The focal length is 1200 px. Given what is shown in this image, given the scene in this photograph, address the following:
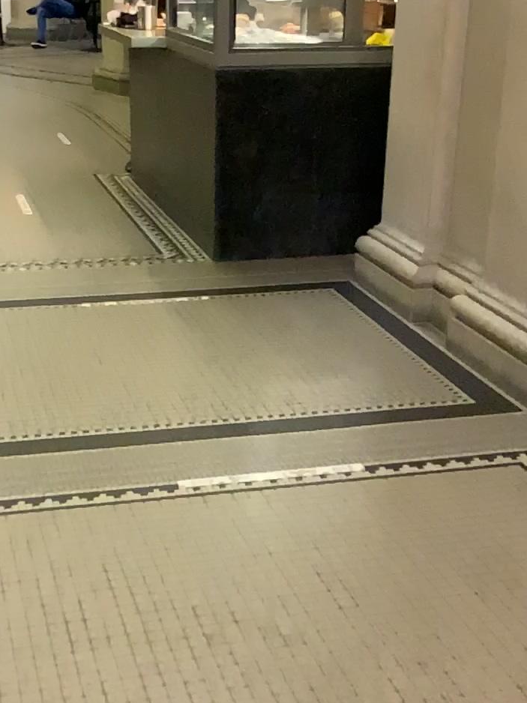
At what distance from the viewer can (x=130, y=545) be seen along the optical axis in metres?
3.16

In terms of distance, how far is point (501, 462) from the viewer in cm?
379

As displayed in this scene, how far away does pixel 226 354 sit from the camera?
15.3 feet

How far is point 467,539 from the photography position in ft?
10.8

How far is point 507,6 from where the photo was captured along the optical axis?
15.3 feet

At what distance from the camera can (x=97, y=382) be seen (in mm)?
4318

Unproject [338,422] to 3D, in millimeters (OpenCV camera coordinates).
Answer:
(250, 239, 4024)

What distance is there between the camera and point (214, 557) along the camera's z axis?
3112 mm

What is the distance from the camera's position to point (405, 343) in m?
4.88

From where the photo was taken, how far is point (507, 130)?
15.3ft
